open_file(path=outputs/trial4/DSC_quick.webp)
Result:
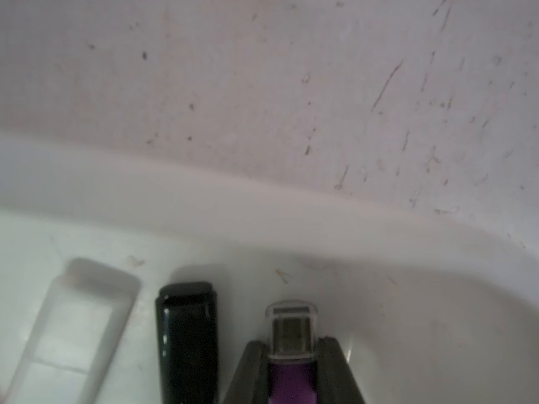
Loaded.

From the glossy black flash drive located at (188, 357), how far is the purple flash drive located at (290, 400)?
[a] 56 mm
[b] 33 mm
[b]
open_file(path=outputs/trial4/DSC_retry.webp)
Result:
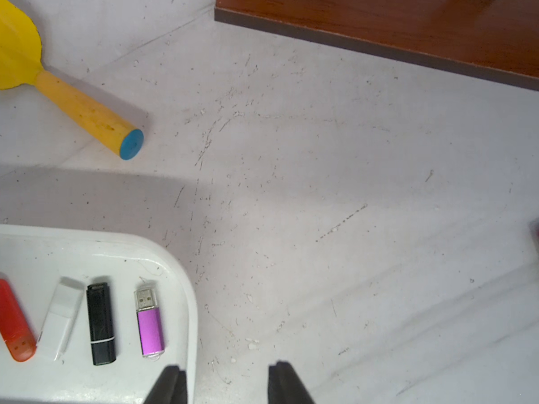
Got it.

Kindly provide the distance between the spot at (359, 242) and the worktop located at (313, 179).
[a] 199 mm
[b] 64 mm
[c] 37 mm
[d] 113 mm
[b]
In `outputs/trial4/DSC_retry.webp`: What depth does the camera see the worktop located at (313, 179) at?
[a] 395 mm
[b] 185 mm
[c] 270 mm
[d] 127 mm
[c]
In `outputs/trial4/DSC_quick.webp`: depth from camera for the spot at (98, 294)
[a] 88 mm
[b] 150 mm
[a]
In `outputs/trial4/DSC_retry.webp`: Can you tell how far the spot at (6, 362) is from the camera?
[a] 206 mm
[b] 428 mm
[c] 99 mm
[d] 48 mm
[a]
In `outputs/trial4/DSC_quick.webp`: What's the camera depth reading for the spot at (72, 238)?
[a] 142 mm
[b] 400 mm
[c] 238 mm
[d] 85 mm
[d]
